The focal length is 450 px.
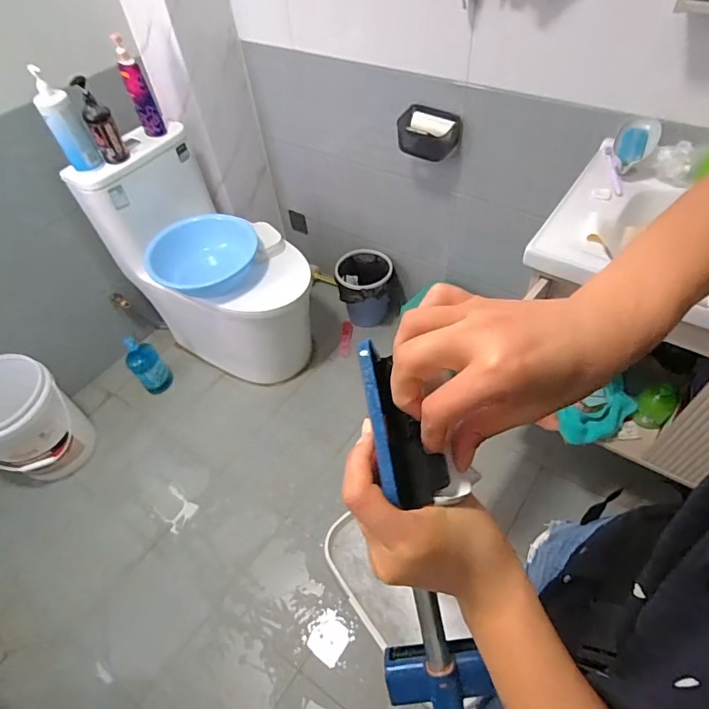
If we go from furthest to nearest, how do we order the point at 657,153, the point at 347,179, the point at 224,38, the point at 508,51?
the point at 347,179, the point at 224,38, the point at 508,51, the point at 657,153

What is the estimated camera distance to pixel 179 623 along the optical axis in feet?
3.74

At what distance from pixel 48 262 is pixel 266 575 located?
1142mm

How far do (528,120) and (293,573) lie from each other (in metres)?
1.31

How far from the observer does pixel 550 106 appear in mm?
1102

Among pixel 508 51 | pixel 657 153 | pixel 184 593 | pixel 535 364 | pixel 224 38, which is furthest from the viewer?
pixel 224 38

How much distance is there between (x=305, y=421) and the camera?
1.51 metres

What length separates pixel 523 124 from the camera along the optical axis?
3.795 feet

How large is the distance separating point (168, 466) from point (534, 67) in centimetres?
143.8

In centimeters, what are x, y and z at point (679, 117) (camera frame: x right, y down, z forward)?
(69.6, -49.9, 99.8)

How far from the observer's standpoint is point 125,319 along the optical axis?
164.6cm

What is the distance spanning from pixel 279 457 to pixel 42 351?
2.757 feet

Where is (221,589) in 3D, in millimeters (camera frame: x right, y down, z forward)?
(-357, 638, 1170)

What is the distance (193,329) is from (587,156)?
127.8cm

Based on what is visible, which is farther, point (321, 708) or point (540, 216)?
point (540, 216)

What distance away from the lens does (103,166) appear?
126.7 cm

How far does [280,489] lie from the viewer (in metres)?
1.34

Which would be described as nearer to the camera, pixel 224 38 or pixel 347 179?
pixel 224 38

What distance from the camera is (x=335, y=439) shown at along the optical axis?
1.44m

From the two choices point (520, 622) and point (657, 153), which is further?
point (657, 153)

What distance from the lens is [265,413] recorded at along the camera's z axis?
148.4 cm

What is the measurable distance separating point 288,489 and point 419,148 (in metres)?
1.03

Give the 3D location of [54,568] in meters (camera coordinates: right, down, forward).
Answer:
(-0.843, 0.608, 1.246)
